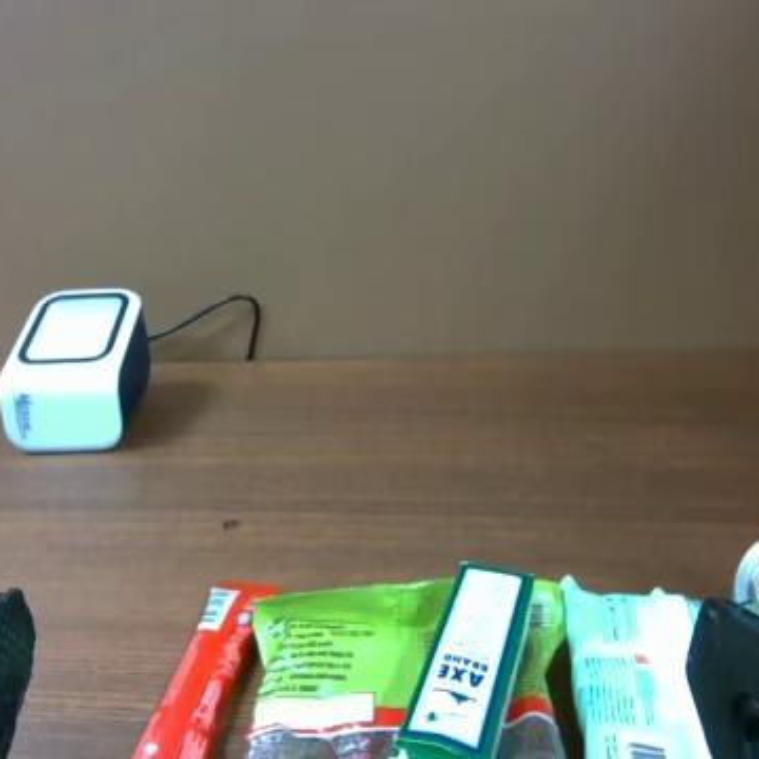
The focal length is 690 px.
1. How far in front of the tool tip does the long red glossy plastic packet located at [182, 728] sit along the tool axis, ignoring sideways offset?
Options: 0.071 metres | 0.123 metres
0.123 metres
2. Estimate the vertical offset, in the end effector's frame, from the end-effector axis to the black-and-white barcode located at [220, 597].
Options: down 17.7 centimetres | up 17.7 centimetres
down 17.7 centimetres
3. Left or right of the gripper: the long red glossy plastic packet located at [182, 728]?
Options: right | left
left
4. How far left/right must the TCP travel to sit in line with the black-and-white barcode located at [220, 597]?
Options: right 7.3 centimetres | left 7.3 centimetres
left 7.3 centimetres
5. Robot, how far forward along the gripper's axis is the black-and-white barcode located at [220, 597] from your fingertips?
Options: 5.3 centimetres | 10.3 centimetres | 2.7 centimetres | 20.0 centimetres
20.0 centimetres
